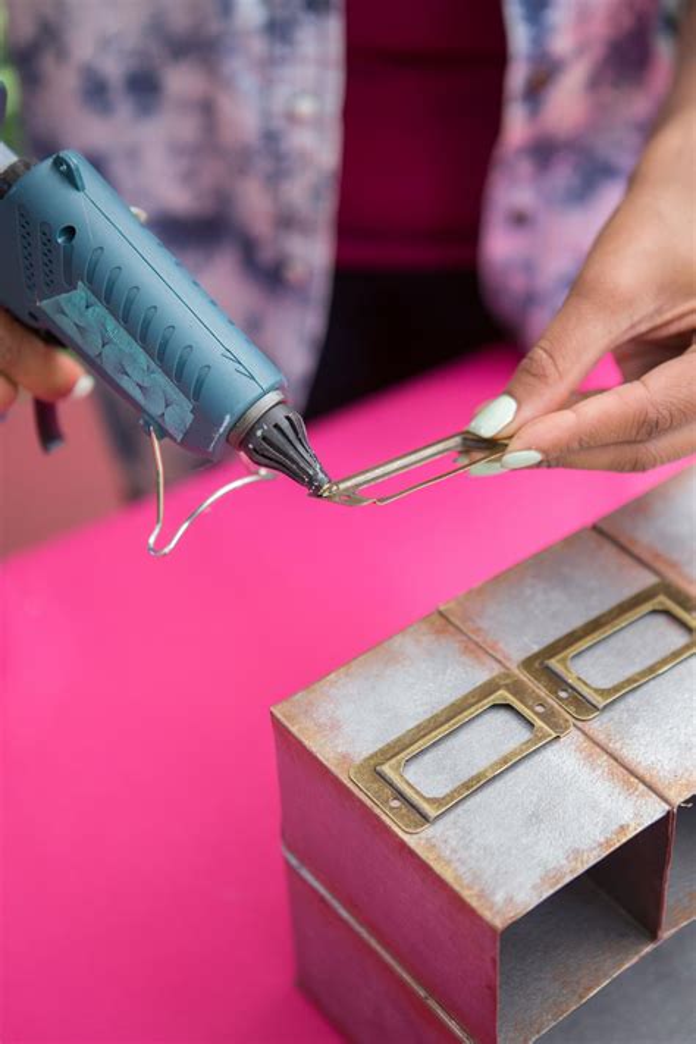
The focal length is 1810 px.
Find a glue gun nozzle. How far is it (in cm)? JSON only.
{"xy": [285, 447], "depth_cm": 63.0}
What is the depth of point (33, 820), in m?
0.757
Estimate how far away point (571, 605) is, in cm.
65.9
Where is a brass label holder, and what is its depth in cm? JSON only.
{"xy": [435, 730], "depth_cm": 61.3}
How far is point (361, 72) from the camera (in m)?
0.868
